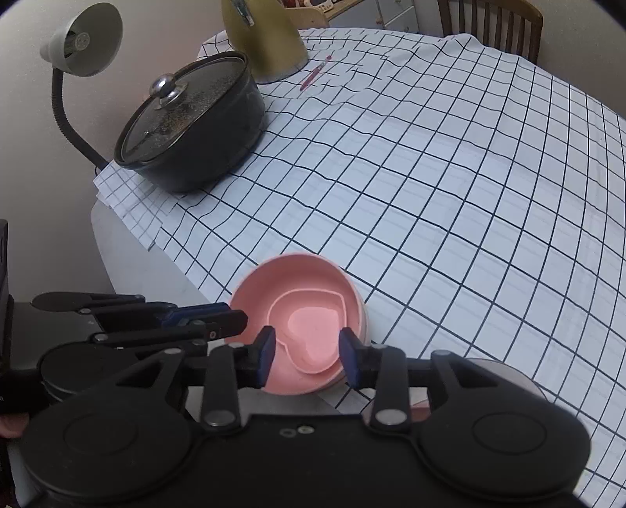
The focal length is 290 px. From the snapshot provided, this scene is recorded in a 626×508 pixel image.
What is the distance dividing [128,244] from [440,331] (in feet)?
1.732

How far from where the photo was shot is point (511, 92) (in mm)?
328

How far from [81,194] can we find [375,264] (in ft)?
2.729

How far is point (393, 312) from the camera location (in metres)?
0.279

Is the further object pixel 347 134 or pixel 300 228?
pixel 347 134

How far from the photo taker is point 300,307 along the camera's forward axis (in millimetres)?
232

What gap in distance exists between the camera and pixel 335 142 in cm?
38.8

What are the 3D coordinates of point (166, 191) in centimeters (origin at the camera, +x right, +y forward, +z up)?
(-24.0, 44.8, 12.7)

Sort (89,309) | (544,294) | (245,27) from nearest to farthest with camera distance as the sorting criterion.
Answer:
(89,309)
(544,294)
(245,27)

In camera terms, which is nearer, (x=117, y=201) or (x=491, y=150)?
(x=491, y=150)

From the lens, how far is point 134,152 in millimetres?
371

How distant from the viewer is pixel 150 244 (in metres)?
0.443

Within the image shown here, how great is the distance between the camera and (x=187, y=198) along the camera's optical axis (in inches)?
17.72

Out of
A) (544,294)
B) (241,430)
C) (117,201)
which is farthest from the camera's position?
(117,201)

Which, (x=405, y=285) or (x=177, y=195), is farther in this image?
(x=177, y=195)

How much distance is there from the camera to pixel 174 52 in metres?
0.624

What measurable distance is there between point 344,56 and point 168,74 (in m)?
0.357

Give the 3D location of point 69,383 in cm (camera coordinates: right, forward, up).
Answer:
(-9.3, 7.8, -4.6)

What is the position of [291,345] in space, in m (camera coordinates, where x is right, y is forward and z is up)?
(-0.012, 0.217, -0.061)

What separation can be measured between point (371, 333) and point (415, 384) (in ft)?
0.648

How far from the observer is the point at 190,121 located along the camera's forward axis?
33.3 centimetres

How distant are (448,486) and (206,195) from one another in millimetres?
473

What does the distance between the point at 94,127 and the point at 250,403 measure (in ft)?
2.642
